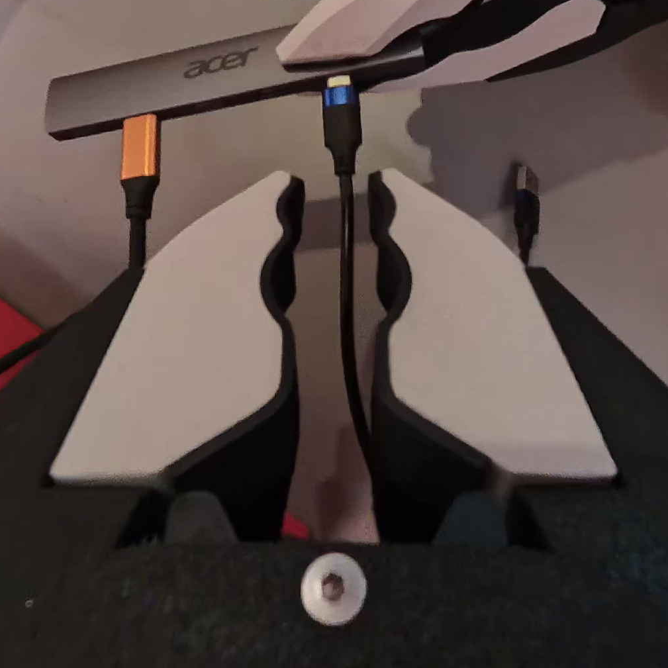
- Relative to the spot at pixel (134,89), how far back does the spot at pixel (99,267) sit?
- Approximately 11.7 centimetres.
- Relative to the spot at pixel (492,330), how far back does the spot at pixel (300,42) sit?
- Approximately 5.0 centimetres.
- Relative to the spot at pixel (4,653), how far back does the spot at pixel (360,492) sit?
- Approximately 20.5 centimetres.
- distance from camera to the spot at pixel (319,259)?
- Approximately 24.9 centimetres.
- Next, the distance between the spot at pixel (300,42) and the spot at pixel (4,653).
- Approximately 13.5 centimetres.
